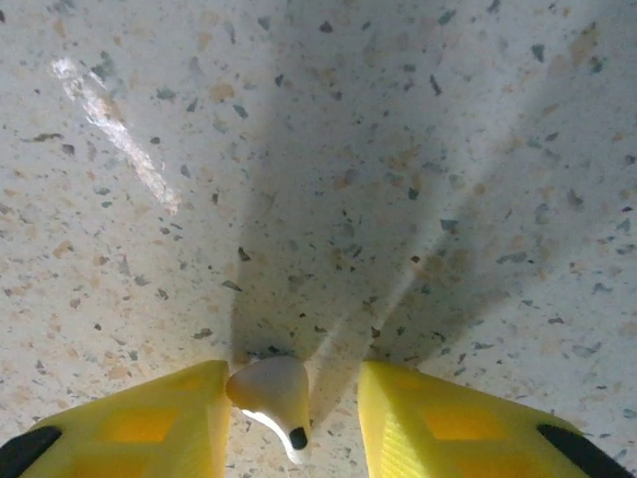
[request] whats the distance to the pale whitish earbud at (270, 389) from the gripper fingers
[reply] 1.2 cm
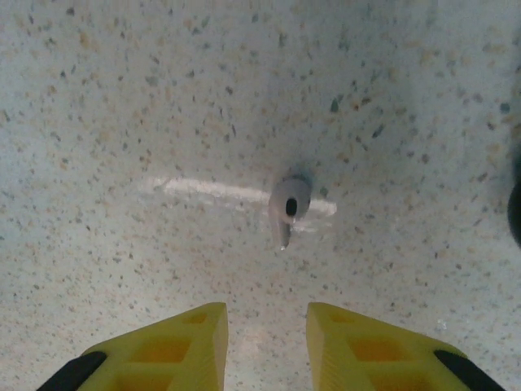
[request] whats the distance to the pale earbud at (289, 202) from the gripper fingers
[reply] 3.6 cm
